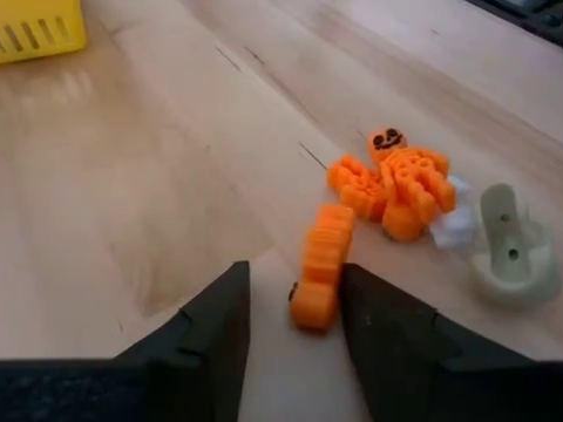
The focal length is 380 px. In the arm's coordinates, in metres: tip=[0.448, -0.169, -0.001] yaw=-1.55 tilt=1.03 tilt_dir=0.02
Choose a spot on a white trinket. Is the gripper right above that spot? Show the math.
White trinket: pixel (452, 225)
Going straight down, the gripper lands at: (297, 280)
Gap right in the picture ≈ 0.043 m
Gap up in the picture ≈ 0.010 m
Picture right, in the arm's axes = (cos(yaw), sin(yaw)) = (cos(-1.55), sin(-1.55)) = (0.021, -1.000)
Picture up, in the arm's axes = (-sin(yaw), cos(yaw)) = (1.000, 0.021)
Move = gap right * picture right + gap up * picture up = 0.043 * (0.021, -1.000) + 0.010 * (1.000, 0.021) = (0.011, -0.043) m
Goal = tip + move = (0.448, -0.169) + (0.011, -0.043) = (0.459, -0.212) m
Distance to move = sqrt(0.011^2 + (-0.043)^2) = 0.044 m
Lined up (within 0.02 m)? 0.044 >= 0.02, so no
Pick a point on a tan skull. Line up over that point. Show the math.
Tan skull: pixel (513, 245)
Going straight down, the gripper lands at: (297, 280)
Gap right in the picture ≈ 0.058 m
Gap up in the picture ≈ 0.005 m
Picture right, in the arm's axes = (cos(yaw), sin(yaw)) = (cos(-1.55), sin(-1.55)) = (0.021, -1.000)
Picture up, in the arm's axes = (-sin(yaw), cos(yaw)) = (1.000, 0.021)
Move = gap right * picture right + gap up * picture up = 0.058 * (0.021, -1.000) + 0.005 * (1.000, 0.021) = (0.006, -0.058) m
Goal = tip + move = (0.448, -0.169) + (0.006, -0.058) = (0.454, -0.227) m
Distance to move = sqrt(0.006^2 + (-0.058)^2) = 0.058 m
Lined up before the move (within 0.02 m)? 0.058 >= 0.02, so no
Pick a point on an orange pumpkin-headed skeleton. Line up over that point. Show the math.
Orange pumpkin-headed skeleton: pixel (399, 182)
Going straight down, the gripper lands at: (297, 280)
Gap right in the picture ≈ 0.028 m
Gap up in the picture ≈ 0.021 m
Picture right, in the arm's axes = (cos(yaw), sin(yaw)) = (cos(-1.55), sin(-1.55)) = (0.021, -1.000)
Picture up, in the arm's axes = (-sin(yaw), cos(yaw)) = (1.000, 0.021)
Move = gap right * picture right + gap up * picture up = 0.028 * (0.021, -1.000) + 0.021 * (1.000, 0.021) = (0.022, -0.028) m
Goal = tip + move = (0.448, -0.169) + (0.022, -0.028) = (0.470, -0.197) m
Distance to move = sqrt(0.022^2 + (-0.028)^2) = 0.036 m
Lined up before the move (within 0.02 m)? 0.036 >= 0.02, so no
